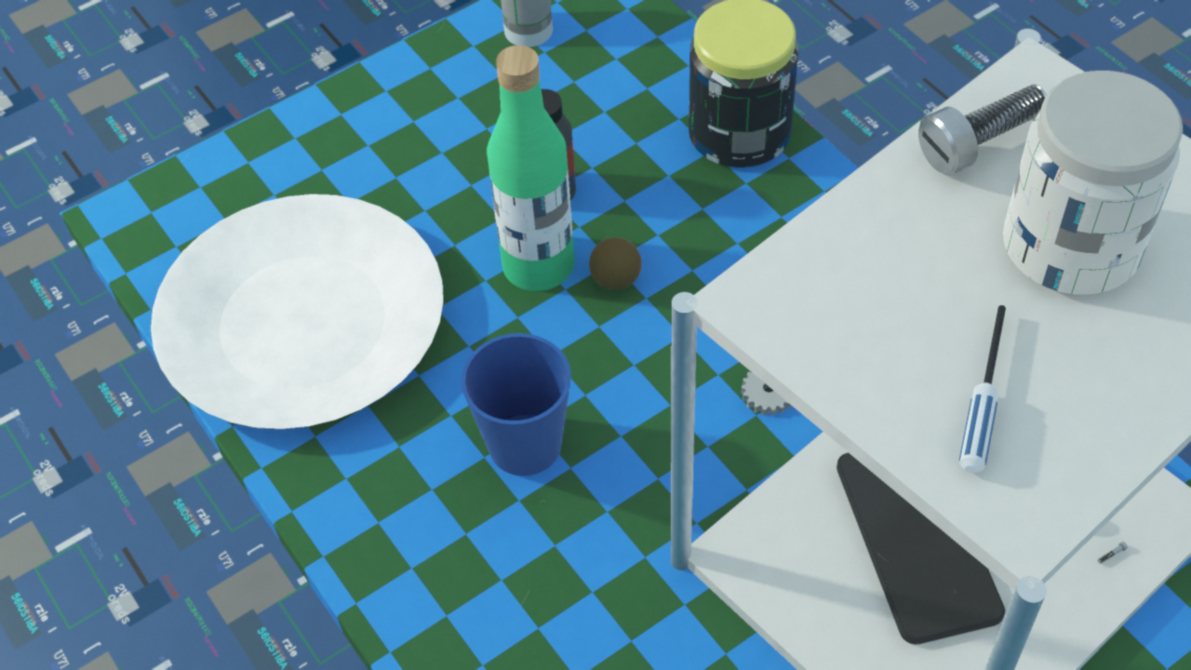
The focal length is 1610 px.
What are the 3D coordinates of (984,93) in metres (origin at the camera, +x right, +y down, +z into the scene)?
(0.242, -0.150, 1.002)

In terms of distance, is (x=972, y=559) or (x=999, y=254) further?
(x=972, y=559)

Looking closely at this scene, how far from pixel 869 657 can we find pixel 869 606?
3.9cm

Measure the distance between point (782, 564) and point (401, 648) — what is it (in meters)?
0.28

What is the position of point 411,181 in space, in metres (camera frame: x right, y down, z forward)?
(-0.158, -0.132, 1.391)

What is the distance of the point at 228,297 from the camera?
4.326 feet

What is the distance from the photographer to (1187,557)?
3.775 feet

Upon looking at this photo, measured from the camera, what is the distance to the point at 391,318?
4.258 feet

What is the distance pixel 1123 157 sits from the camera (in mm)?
825

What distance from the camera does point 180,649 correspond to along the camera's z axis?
1855 millimetres

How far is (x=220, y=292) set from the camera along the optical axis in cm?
131.8

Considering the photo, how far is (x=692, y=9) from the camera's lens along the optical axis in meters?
2.44

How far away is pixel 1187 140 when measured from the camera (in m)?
0.97

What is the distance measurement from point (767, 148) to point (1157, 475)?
417 mm

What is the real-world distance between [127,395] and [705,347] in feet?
3.44

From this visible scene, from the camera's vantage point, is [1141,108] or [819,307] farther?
[819,307]

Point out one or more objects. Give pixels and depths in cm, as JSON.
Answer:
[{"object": "jar", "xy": [742, 83], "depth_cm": 130.1}, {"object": "phone", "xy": [918, 563], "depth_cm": 113.6}]

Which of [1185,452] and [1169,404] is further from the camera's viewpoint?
[1185,452]
